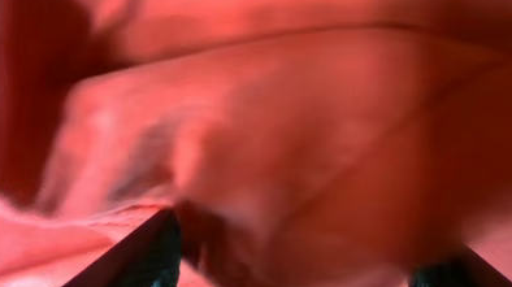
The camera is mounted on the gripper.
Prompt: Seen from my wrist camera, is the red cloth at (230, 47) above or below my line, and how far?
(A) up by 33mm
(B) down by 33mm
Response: A

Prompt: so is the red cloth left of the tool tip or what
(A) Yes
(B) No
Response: A

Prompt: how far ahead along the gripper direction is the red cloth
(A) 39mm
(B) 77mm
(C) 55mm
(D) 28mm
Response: D

